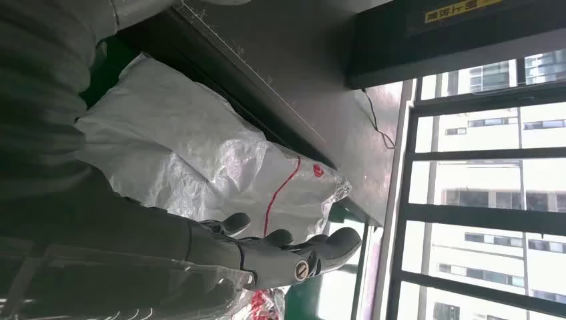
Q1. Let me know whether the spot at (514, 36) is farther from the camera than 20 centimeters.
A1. Yes.

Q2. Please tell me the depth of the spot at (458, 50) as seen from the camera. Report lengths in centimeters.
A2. Around 34.3 centimeters.

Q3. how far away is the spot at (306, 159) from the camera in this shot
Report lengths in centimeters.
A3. Around 37.7 centimeters.

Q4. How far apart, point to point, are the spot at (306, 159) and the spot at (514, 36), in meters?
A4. Around 0.266 meters.

